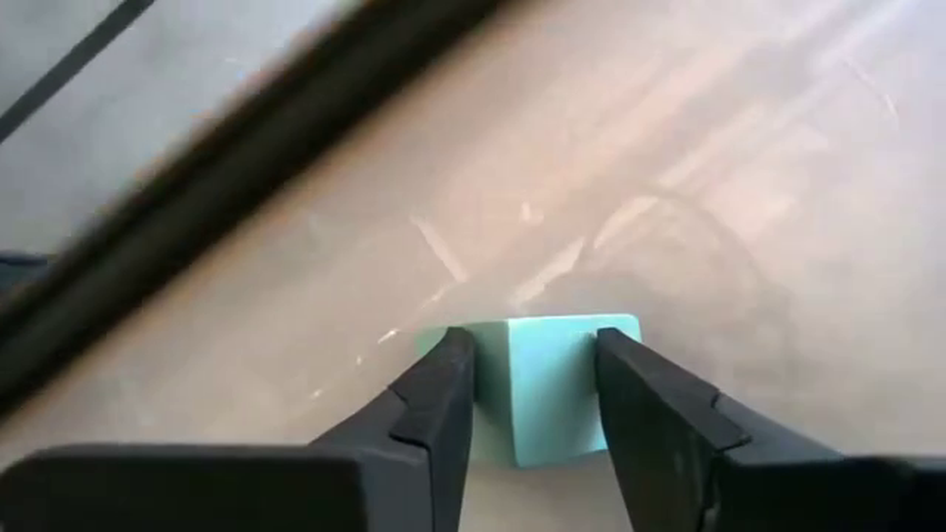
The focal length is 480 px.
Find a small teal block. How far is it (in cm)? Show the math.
Pixel: (537, 415)
Opposite edges: (549, 318), (562, 461)
Apparent size = √((562 - 549)² + (461 - 318)²) = 144 px
Actual size ≈ 2.9 cm
Distance from the camera = focal length · actual size / apparent size = 480 · 2.9 / 144 = 9.7 cm
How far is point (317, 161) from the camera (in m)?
0.12
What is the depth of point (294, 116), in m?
0.12
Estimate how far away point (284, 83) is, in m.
0.12
